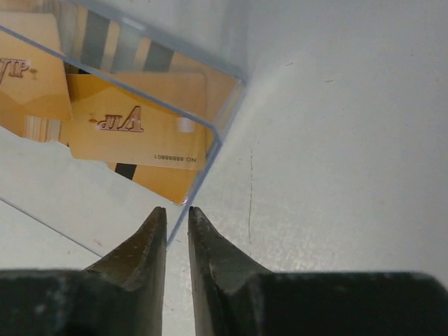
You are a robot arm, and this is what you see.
Operator: If the end effector travels 0.028m straight along where it's pointed, does it stop short of the card at [122, 129]? (Y/N)
Robot: Y
Operator: how far left or right do the fingers have to go to be in line with the card at [122, 129]
Tell me briefly.
Robot: From here, 0.030m to the left.
